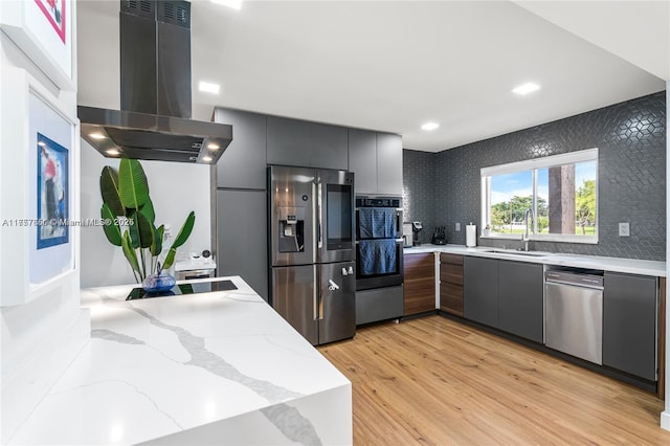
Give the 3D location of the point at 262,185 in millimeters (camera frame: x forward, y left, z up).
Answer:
(3012, 697, 356)

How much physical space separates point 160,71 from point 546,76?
2.55 metres

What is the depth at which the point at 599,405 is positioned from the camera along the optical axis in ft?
6.93

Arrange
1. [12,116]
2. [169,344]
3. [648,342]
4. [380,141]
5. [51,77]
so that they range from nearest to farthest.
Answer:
[12,116], [51,77], [169,344], [648,342], [380,141]

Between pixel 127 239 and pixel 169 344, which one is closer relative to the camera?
pixel 169 344

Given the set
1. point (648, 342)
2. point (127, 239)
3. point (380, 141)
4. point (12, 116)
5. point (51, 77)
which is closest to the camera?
point (12, 116)

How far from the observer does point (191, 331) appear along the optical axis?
114 cm

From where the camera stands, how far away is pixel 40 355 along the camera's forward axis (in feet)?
2.32

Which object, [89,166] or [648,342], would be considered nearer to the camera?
[648,342]

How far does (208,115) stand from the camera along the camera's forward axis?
3096 mm

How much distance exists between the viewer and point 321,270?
10.4 ft

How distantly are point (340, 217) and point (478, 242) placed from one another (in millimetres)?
2140

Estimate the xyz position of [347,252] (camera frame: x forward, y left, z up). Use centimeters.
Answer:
(335, -13, -32)

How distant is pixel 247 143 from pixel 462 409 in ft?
8.98

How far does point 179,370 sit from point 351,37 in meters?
1.82

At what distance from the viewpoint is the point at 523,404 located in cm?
212

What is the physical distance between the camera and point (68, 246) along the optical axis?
86cm

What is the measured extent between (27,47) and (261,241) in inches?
94.3

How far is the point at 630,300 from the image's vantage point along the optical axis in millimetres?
2332

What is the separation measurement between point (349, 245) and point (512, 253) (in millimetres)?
1818

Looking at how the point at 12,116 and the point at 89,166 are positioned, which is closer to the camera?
the point at 12,116

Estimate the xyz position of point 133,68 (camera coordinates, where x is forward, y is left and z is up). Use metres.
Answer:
(1.47, 0.94, 0.72)

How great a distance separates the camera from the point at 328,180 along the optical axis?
320 cm
